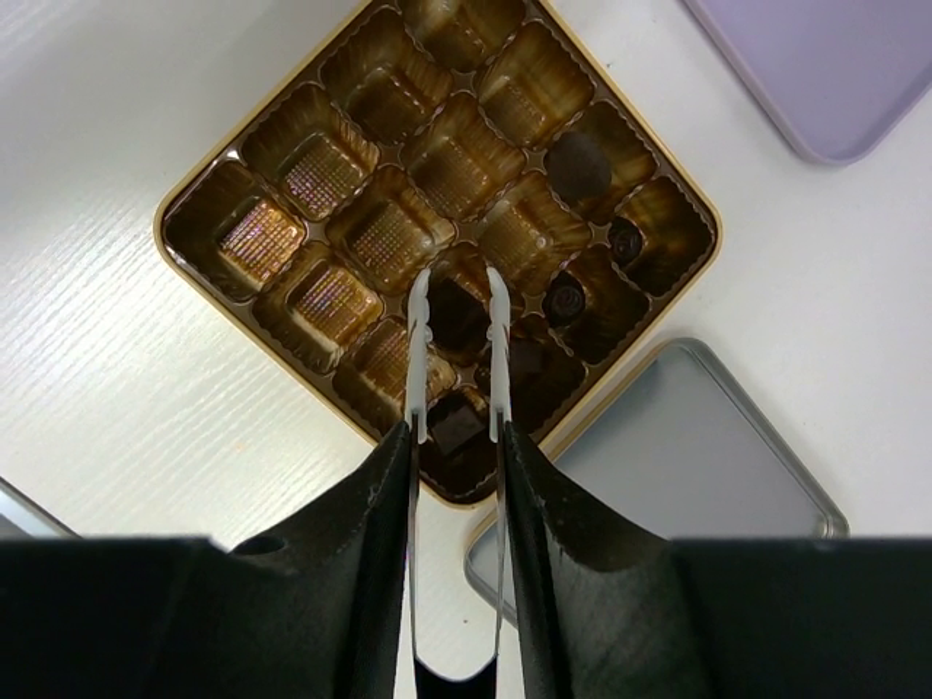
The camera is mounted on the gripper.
Query: Determine the left-right offset of the lilac tray at (836,69) from the fingertips. I need it in millimeters. Roughly is fine. Use signs: + is right.
Result: 215
Query: Would the lilac tray at (836,69) remain out ahead of the end effector after it moves 160mm forward? (yes/no)
Result: yes
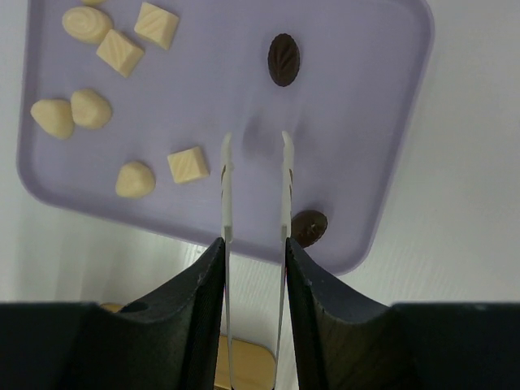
Query: Determine the left-right offset of the dark brown round chocolate at (284,52) from the fingertips. I need it in millimeters. Roughly is fine. Positive means right.
Result: 22
Query: Would the dark brown round chocolate at (284,52) remain out ahead of the end effector after it moves 300mm forward? (yes/no)
Result: no
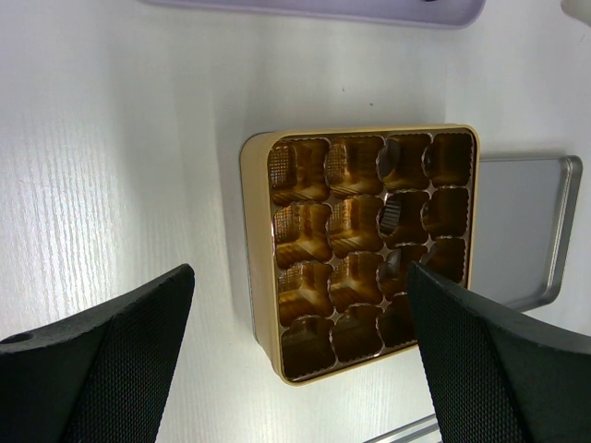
Query: Determine the left-right offset of the lilac tray at (450,14) from the fingertips. I need it in millimeters. Roughly is fine. Use signs: + is right.
Result: 133
Query: Would the lilac tray at (450,14) remain out ahead of the end effector after it moves 160mm forward? (yes/no)
Result: yes
